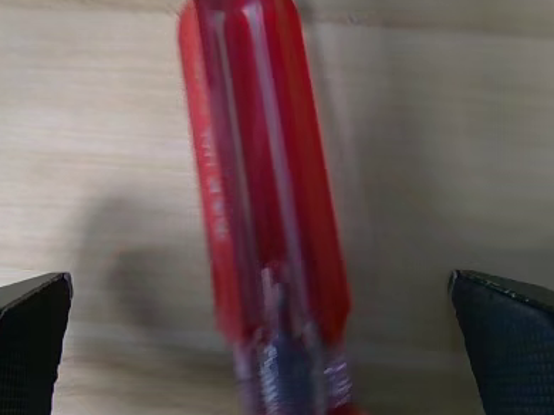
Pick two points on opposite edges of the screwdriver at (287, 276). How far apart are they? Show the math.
True size ~ 2.3 cm
Edges: (213, 290), (343, 267)
Size in the image = sqrt((343 - 213)**2 + (290 - 267)**2) = 132 px
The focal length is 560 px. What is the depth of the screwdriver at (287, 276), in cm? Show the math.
Depth = focal length * true size / size in the image = 560 * 2.3 / 132 = 9.8 cm
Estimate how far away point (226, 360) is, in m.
0.106
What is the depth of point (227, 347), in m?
0.107
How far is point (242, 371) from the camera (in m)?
0.095
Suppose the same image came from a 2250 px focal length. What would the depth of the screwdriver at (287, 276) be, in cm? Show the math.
Depth = focal length * true size / size in the image = 2250 * 2.3 / 132 = 39.2 cm
